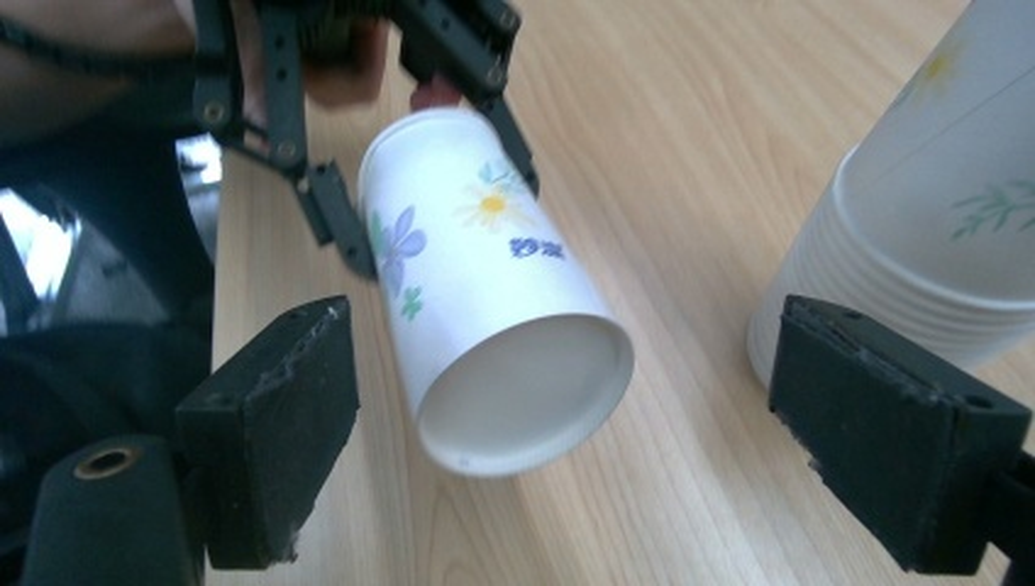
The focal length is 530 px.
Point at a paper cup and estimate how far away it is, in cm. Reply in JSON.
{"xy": [508, 335], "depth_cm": 12.3}
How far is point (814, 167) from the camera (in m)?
0.302
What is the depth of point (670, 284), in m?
0.268
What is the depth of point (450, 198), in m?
0.144
